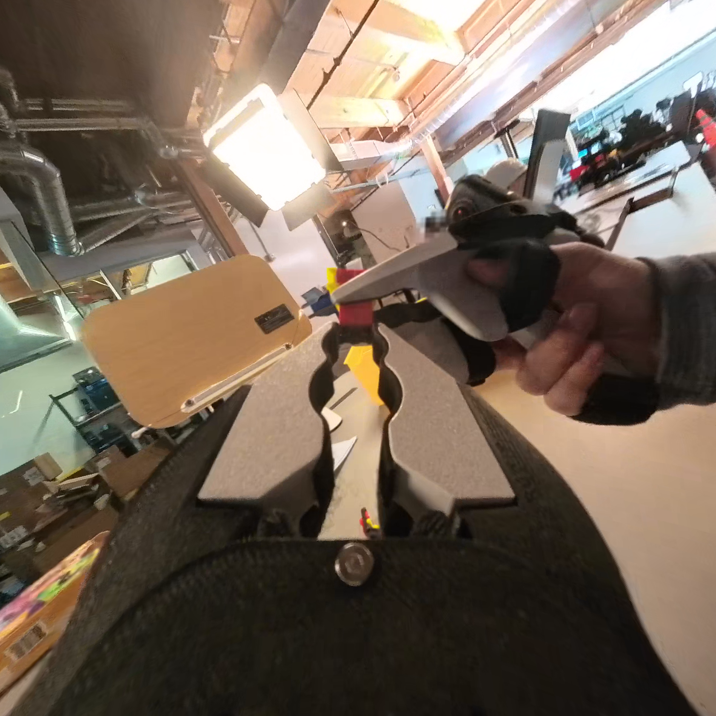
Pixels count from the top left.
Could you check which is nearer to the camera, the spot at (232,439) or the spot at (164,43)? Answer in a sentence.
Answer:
The spot at (232,439) is closer.
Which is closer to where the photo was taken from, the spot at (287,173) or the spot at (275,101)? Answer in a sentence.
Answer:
That would be the spot at (275,101).
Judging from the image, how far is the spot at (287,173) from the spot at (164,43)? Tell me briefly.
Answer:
Roughly 2.50 metres.
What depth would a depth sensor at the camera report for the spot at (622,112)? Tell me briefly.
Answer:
Looks like 4.30 metres.
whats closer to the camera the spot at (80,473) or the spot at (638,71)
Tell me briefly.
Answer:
The spot at (80,473), I think.
